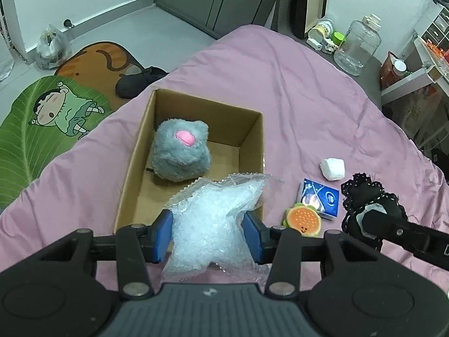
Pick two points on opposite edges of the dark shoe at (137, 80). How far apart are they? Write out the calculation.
Real size: about 20.0 cm
Edges: (116, 95), (156, 67)
Size in pixels = sqrt((156 - 116)^2 + (95 - 67)^2) = 49 px
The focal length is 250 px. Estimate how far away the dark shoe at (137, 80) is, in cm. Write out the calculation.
Distance from the camera = focal length * real size / size in pixels = 250 * 20.0 / 49 = 102.0 cm
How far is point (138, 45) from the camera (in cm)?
118.2
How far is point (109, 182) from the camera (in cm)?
32.6
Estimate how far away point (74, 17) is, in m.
1.009
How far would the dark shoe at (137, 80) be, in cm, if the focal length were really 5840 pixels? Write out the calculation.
Distance from the camera = focal length * real size / size in pixels = 5840 * 20.0 / 49 = 2383.7 cm
